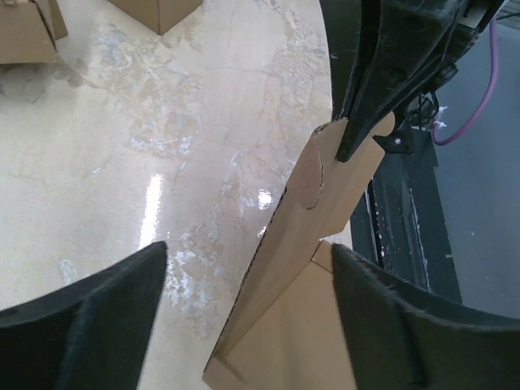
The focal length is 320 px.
tcp to the paper box near (31, 23) along the approach axis, how far
Tell me briefly.
0.240 metres forward.
How big is the sideways gap from the hand to the paper box near (31, 23), and which way? Tell me briefly.
Approximately 0.211 metres left.
What's the along-axis gap between the gripper tips and the cardboard near (159, 15)? Tell me briefly.
Estimated 0.396 metres.
Relative to the gripper, how far over to the left or right is the cardboard near (159, 15)? Tell me briefly.
It comes to 0.135 metres left.
